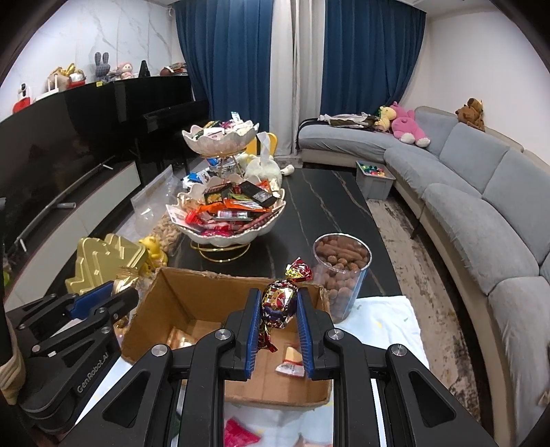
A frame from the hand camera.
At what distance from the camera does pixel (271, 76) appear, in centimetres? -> 182.8 centimetres
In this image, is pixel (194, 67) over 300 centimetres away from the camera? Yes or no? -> no
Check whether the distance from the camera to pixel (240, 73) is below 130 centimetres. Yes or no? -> no
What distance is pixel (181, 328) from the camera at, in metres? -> 0.318 metres
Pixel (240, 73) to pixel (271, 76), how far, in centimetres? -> 34.8 centimetres
